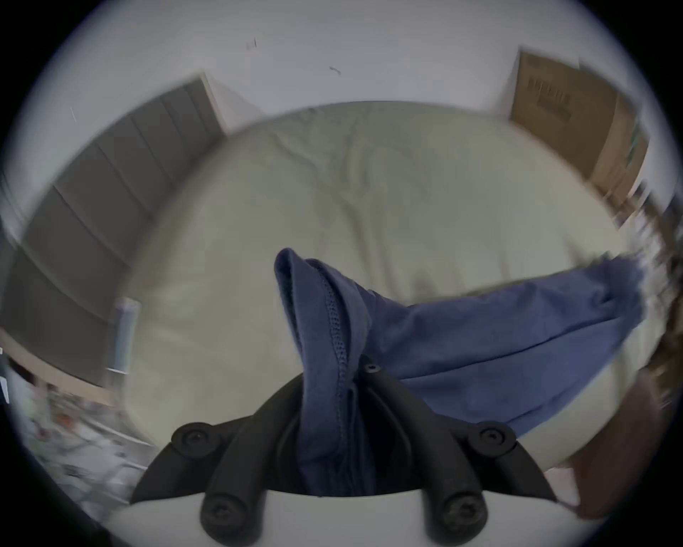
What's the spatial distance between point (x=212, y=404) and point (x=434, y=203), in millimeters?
426 mm

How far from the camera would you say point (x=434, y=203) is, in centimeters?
26.7 cm

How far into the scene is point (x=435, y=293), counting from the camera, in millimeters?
204 mm

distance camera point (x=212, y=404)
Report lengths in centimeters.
20.1 cm

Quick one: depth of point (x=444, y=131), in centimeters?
38.8 cm

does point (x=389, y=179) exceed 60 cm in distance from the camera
no

